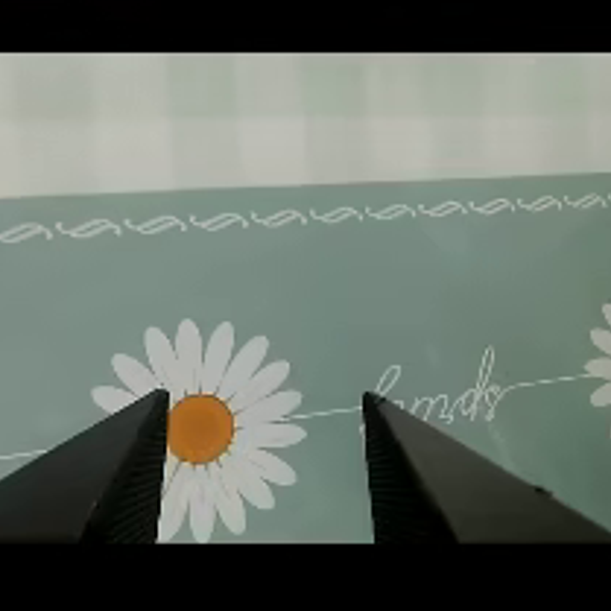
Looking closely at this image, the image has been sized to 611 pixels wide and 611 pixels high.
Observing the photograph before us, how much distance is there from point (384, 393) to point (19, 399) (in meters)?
0.200

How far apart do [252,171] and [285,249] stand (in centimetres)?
4.7

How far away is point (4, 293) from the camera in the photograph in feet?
1.136

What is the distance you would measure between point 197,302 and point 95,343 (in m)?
0.058

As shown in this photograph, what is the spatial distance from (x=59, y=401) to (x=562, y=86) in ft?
1.191

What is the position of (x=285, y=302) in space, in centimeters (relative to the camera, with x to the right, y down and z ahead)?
(-1.1, -0.2, 39.4)

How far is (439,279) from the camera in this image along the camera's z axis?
426 mm

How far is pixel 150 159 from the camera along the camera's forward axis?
0.373 metres

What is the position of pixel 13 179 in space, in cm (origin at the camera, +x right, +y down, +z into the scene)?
(-14.8, -6.4, 35.1)

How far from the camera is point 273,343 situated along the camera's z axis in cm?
39.1

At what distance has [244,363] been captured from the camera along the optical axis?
38.5 centimetres

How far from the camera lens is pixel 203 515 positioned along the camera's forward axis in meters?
0.373

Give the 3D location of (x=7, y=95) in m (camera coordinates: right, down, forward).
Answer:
(-0.151, -0.107, 0.351)

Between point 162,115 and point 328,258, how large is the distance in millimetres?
121

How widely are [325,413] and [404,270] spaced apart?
97 millimetres

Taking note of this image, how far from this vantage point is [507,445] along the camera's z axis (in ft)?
1.433

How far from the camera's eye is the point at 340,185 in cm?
40.8

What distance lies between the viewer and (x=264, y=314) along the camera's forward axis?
0.390 m
